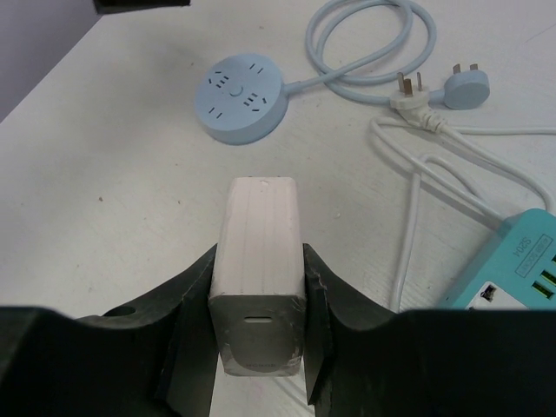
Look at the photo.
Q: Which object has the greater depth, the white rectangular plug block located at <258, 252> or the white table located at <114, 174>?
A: The white table.
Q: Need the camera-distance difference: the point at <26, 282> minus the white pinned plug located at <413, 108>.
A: Approx. 86 millimetres.
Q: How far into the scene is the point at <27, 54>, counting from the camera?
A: Approx. 520 millimetres.
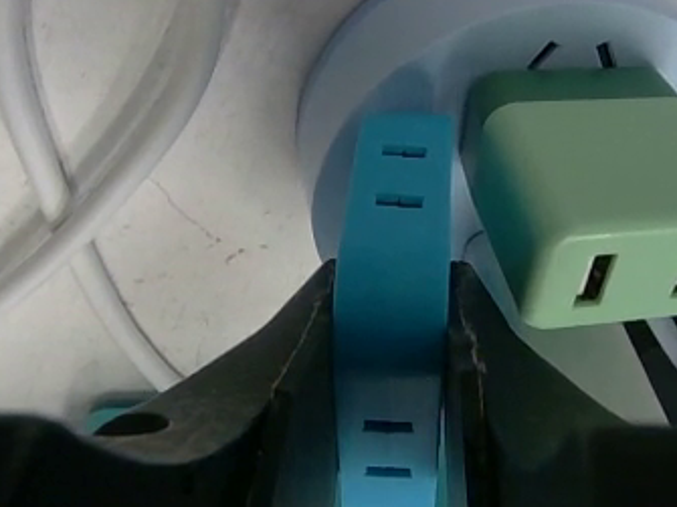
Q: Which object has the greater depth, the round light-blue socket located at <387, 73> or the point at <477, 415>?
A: The round light-blue socket located at <387, 73>.
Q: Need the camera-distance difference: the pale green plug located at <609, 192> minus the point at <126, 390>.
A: Approx. -125 millimetres.
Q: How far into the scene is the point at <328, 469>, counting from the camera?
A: Approx. 111 millimetres.
